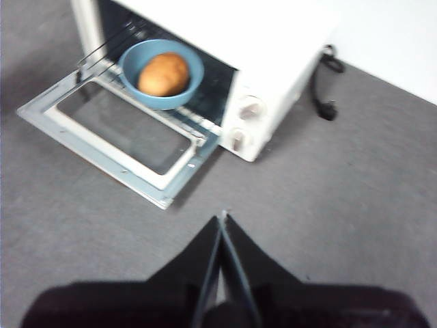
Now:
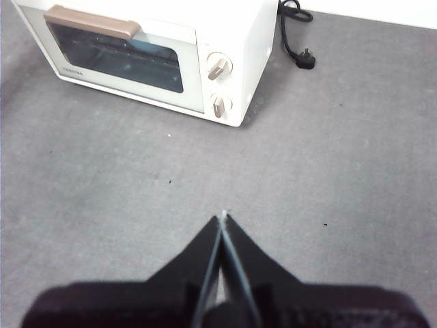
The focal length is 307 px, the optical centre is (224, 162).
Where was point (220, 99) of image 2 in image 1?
[242, 135]
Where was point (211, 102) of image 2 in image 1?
[232, 135]
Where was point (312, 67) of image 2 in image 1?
[332, 119]
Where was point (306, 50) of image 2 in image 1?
[331, 102]
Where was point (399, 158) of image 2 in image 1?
[391, 232]
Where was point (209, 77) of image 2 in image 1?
[238, 114]
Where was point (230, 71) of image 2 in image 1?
[260, 115]
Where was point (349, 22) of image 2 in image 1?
[376, 83]
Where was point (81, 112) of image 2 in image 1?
[101, 104]
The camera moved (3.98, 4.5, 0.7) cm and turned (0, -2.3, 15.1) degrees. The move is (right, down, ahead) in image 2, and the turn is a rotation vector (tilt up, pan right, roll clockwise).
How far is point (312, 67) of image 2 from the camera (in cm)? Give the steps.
Same point in image 1: (332, 119)
Lens distortion: small
Corrected for the turn = (332, 119) rotated by (0, 2.3, -15.1) degrees = (331, 90)
Parallax in y = 90 − 67 = 23 px
Pixels from centre = 90 − 162 = -72 px
Depth = (focal length × move down − pixels from centre × move ahead) / parallax = (307 × 4.5 − (-72) × 0.7) / 23 = (1381.5 − (-50.4)) / 23 = 1431.9 / 23 = 62.3 cm
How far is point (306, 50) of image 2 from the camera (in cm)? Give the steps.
Same point in image 1: (331, 102)
Lens distortion: small
Corrected for the turn = (331, 102) rotated by (0, 2.3, -15.1) degrees = (325, 73)
Parallax in y = 73 − 50 = 23 px
Pixels from centre = 73 − 162 = -89 px
Depth = (focal length × move down − pixels from centre × move ahead) / parallax = (307 × 4.5 − (-89) × 0.7) / 23 = (1381.5 − (-62.3)) / 23 = 1443.8 / 23 = 62.8 cm
